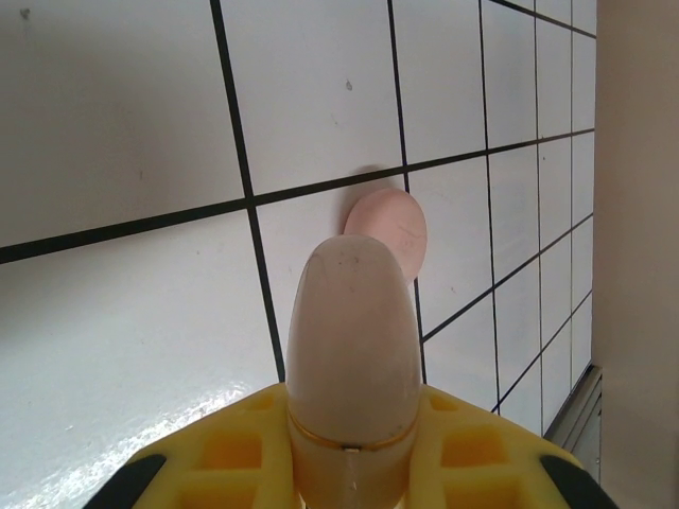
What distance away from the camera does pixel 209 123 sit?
5.54 inches

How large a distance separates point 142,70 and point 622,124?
585mm

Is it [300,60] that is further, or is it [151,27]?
[300,60]

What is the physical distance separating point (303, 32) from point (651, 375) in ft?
2.159

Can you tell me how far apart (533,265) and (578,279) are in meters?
0.158

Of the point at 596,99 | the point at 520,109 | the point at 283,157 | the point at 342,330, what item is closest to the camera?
the point at 342,330

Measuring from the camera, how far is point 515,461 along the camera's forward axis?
0.061 meters

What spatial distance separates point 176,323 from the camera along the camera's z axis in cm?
13.8

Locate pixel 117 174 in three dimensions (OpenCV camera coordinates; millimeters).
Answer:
(-64, -24, 121)

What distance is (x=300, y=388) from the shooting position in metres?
0.067

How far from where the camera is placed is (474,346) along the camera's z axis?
0.299 m

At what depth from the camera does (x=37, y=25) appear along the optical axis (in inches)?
4.15

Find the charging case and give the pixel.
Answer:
[350, 339]

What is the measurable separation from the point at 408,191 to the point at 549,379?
1.047 ft

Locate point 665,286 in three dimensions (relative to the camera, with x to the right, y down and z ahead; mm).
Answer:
(424, 39, 537)

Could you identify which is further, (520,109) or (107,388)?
(520,109)

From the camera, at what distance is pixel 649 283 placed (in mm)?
547

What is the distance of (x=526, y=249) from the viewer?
0.359m
